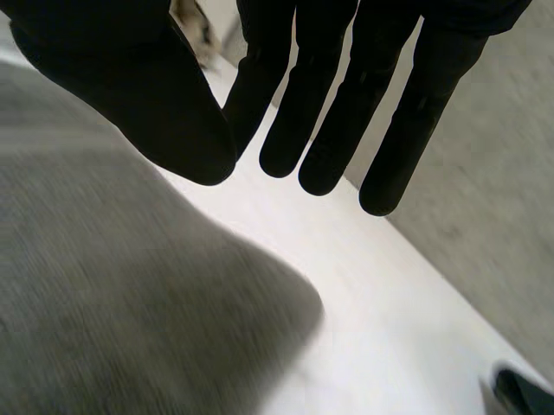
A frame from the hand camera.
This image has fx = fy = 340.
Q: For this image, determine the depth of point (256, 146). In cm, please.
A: 55.0cm.
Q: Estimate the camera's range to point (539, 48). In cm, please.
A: 56.2cm.
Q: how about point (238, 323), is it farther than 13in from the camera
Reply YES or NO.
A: NO.
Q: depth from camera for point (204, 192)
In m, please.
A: 0.352m.
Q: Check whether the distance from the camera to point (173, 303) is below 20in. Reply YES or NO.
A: YES.
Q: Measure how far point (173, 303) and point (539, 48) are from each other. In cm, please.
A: 69.0cm.
